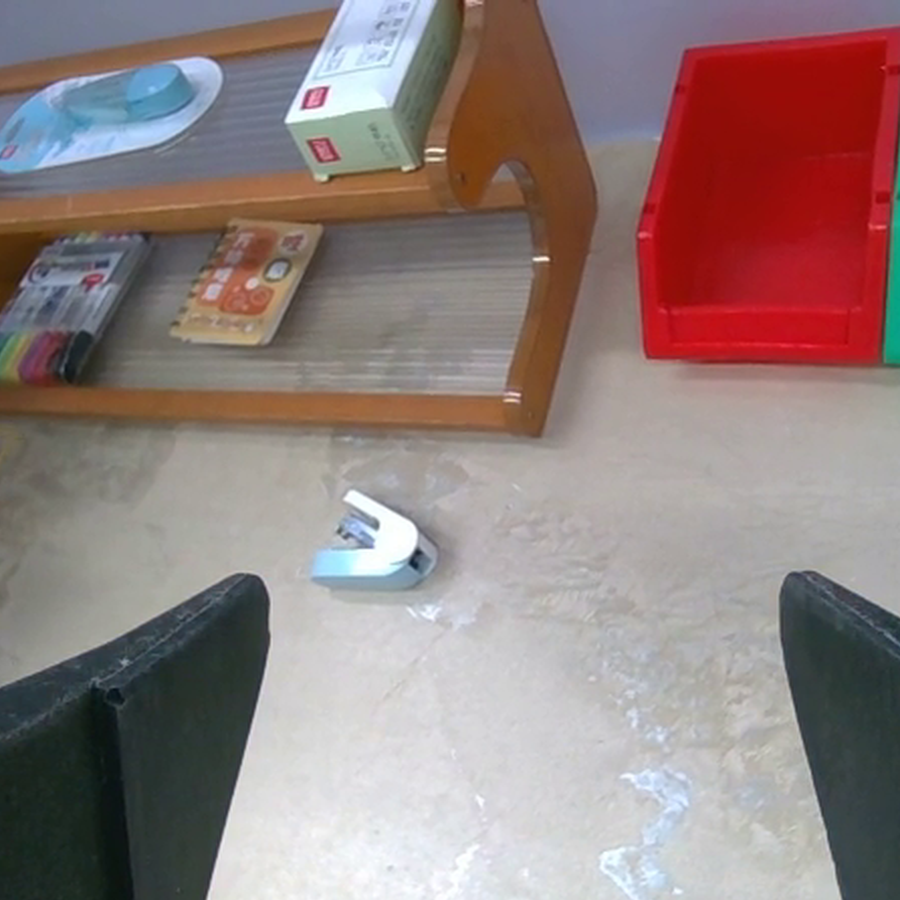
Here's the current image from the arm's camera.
Input: How wide must the gripper open to fit around the stapler seen at (386,559) (millimetres)?
Output: Approx. 45 mm
Input: Please tell me the depth of the stapler seen at (386,559) as seen from the camera. Give it in millimetres.
Output: Approx. 464 mm
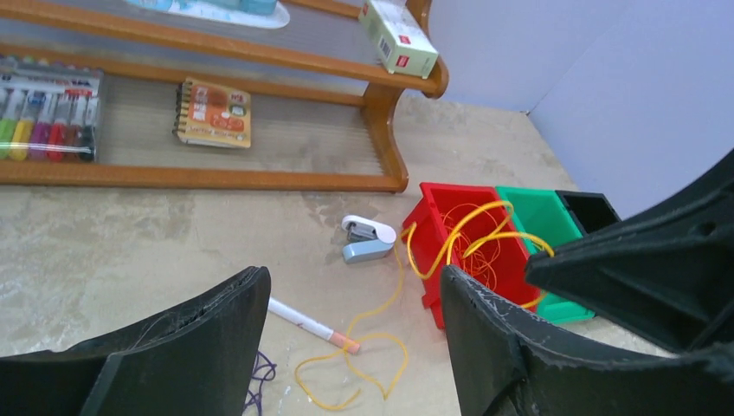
Input: How wide must the gripper open to fit around the small orange notebook seen at (212,106) (millimetres)?
Output: Approx. 84 mm
Input: Please tell me the depth of the small orange notebook seen at (212,106) as seen from the camera. Give it in millimetres.
Output: Approx. 458 mm
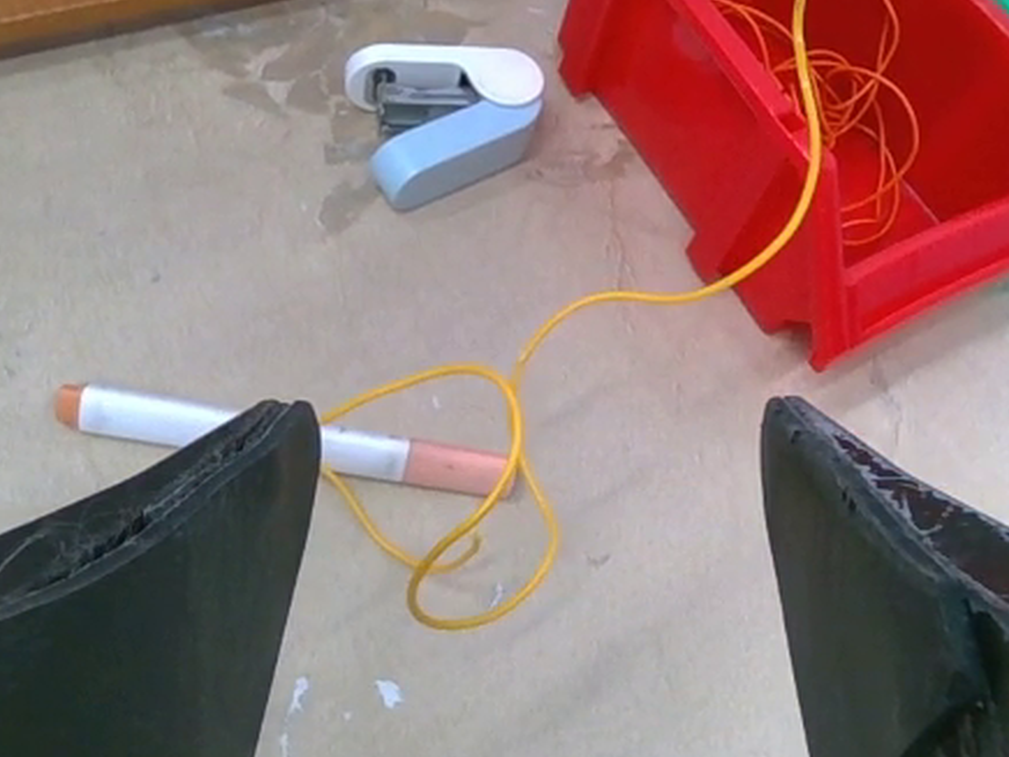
Input: Please tell me the depth of the red plastic bin seen at (663,59) as seen from the camera. Give it in millimetres.
Output: Approx. 333 mm
